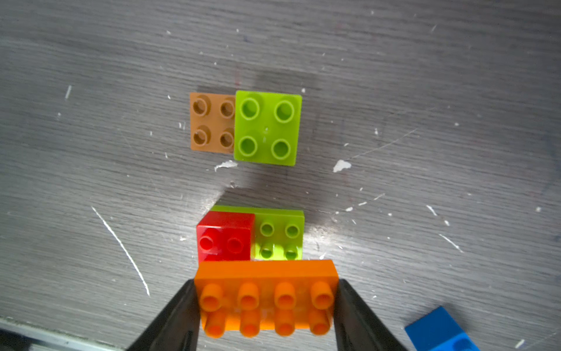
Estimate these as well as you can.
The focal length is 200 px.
The orange oblong lego brick near (265, 299) — depth?
A: 17.2 cm
B: 34.1 cm
C: 8.7 cm

C

what's the real distance the lime green plate near (279, 234) to the red brick near (224, 236)
A: 3.5 cm
B: 14.9 cm
C: 7.2 cm
D: 1.7 cm

A

What's the camera depth reading for the lime green plate near (279, 234)?
A: 39.7 cm
B: 22.2 cm
C: 71.1 cm
D: 12.4 cm

D

From where the camera stands, is point (372, 279) or the red brick near (224, 236) closer?
A: point (372, 279)
B: the red brick near (224, 236)

B

The lime green brick near (266, 127) or the tan brick near (212, 126): which one is nearer the camera?
A: the lime green brick
B: the tan brick

A

Tell me the distance from the viewpoint to point (504, 38).
A: 19.5 cm
B: 10.0 cm

B

Along the viewing direction, how far away is point (157, 323)?
A: 6.7 cm
B: 9.8 cm
C: 14.3 cm

A

The lime green brick near (266, 127) and the tan brick near (212, 126): distance?
A: 3.9 cm
B: 1.8 cm
C: 8.4 cm

A

